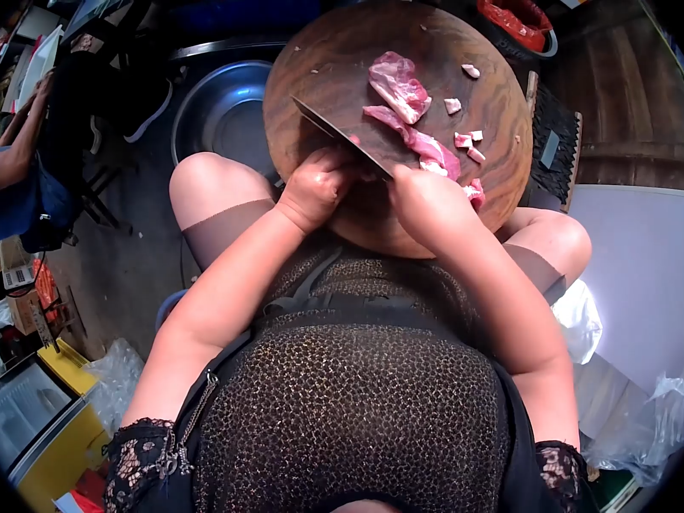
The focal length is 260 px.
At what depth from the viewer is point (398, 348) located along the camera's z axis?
20.5 centimetres

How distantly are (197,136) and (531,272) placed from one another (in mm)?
874

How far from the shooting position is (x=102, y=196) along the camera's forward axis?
618 mm

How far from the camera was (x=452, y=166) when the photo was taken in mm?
361

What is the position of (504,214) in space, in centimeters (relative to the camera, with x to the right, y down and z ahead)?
(28.1, -7.0, 38.8)

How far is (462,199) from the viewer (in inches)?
9.88

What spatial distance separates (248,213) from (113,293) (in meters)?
0.92

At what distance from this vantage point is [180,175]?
310mm

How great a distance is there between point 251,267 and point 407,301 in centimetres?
18.7

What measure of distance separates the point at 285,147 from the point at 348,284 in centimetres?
22.1

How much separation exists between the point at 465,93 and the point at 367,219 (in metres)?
0.28

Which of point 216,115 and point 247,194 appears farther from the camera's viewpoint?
point 216,115

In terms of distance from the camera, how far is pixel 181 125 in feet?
1.91

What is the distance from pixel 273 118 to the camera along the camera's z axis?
351mm

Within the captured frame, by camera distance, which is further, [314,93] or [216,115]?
[216,115]

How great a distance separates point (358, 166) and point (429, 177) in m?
0.12

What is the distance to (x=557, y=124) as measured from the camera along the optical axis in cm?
45.9

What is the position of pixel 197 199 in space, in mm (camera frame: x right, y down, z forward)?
(-195, -76, 312)

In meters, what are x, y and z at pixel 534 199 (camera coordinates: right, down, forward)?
(0.663, -0.187, 0.709)

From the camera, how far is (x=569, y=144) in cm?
45.4
